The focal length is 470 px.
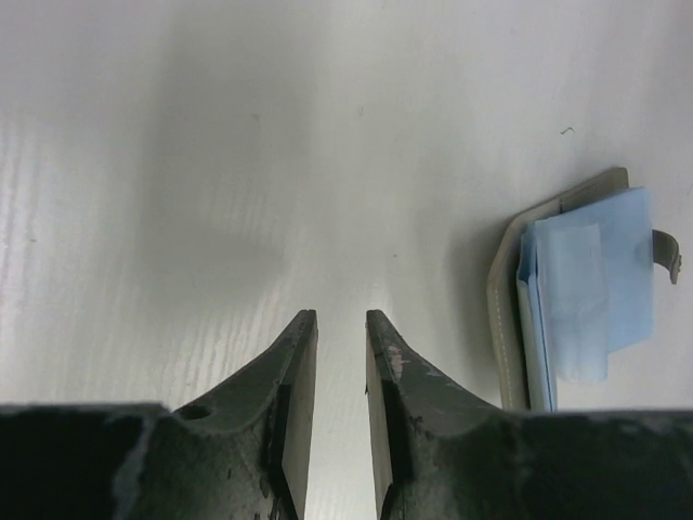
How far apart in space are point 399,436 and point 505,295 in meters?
0.17

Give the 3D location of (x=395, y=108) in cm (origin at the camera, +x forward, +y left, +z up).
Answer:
(19.4, -2.0, 6.2)

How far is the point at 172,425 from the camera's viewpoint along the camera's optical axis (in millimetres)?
38

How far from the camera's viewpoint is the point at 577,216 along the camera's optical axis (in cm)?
24.7

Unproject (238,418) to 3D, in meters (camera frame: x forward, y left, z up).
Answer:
(0.069, 0.016, -0.023)

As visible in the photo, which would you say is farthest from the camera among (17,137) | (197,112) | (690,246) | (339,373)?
(690,246)

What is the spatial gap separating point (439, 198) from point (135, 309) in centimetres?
13.4

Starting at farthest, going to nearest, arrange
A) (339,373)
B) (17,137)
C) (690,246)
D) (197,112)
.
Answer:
(690,246) → (339,373) → (197,112) → (17,137)

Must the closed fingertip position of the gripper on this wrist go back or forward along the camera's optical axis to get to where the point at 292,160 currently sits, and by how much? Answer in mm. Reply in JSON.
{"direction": "forward", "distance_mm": 28}

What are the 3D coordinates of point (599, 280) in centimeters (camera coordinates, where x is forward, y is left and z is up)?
(26.4, -14.4, -1.1)

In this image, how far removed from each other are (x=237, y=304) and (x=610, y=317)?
216 millimetres

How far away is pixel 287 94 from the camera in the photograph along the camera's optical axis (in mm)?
172

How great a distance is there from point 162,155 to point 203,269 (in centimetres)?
4.1

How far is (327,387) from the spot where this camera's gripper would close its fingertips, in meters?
0.07

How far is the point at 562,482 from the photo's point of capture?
0.03m

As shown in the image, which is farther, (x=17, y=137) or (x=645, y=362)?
(x=645, y=362)

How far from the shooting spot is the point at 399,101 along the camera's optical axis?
7.63 inches

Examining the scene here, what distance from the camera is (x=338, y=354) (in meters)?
0.20

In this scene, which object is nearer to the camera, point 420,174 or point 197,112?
point 197,112

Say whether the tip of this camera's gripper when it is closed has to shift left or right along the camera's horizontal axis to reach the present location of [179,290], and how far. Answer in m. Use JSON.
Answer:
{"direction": "left", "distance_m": 0.058}

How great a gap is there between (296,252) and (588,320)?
0.18 metres

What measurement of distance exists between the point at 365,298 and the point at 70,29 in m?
0.14

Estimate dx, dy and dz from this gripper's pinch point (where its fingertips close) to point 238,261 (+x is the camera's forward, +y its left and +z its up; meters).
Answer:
(0.025, 0.038, 0.018)

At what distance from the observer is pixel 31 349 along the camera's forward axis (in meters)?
0.15

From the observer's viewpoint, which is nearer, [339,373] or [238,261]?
[238,261]

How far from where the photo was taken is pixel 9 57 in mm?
132

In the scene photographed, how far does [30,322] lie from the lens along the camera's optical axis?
146 mm
